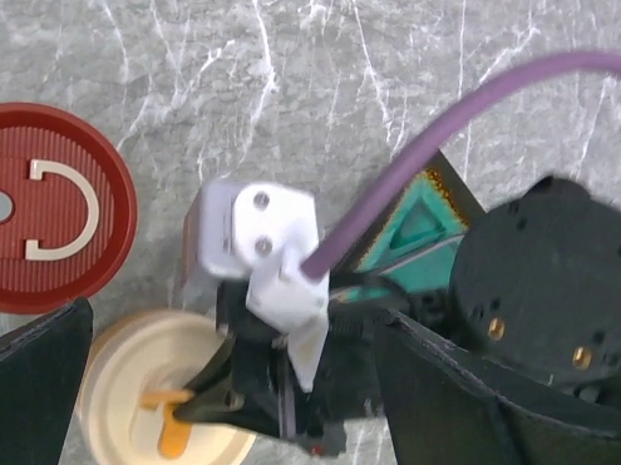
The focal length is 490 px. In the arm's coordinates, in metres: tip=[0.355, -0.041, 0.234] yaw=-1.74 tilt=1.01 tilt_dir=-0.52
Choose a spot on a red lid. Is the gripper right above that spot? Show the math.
Red lid: pixel (24, 206)
Where the gripper would land: (218, 312)
Gap right in the image: about -0.048 m
Gap up in the image: about 0.049 m
Image right, in the arm's axes = (cos(yaw), sin(yaw)) = (cos(-1.74), sin(-1.74)) = (-0.168, -0.986)
Image up, in the arm's axes = (-sin(yaw), cos(yaw)) = (0.986, -0.168)
Move = gap right * image right + gap up * image up = -0.048 * (-0.168, -0.986) + 0.049 * (0.986, -0.168) = (0.056, 0.039) m
Target = tip + move = (0.355, -0.041) + (0.056, 0.039) = (0.411, -0.002) m
Length of the move = sqrt(0.056^2 + 0.039^2) = 0.068 m
Lined up (within 0.02 m)? 0.068 >= 0.02, so no
